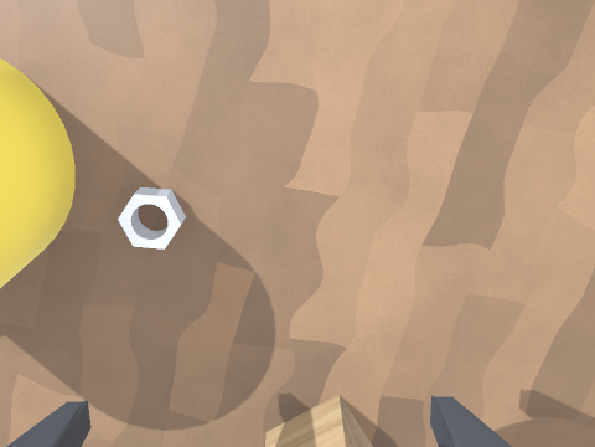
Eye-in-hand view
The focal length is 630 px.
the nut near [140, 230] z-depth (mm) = 224
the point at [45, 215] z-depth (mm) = 200
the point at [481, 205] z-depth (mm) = 228
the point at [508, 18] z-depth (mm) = 209
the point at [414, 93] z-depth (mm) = 216
